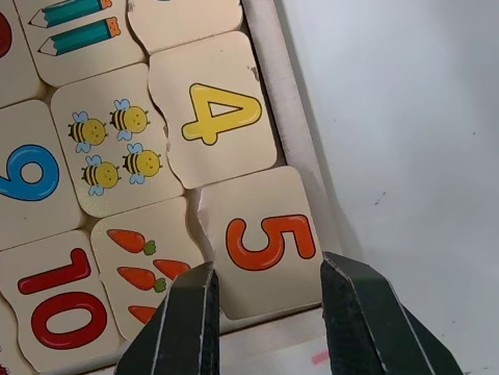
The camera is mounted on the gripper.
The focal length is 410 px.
### How far does the tile near x=263, y=238 lie from the point of view of this shot?
10.7 cm

### How much jaw opening does the tile near x=263, y=238 require?
2.7 cm

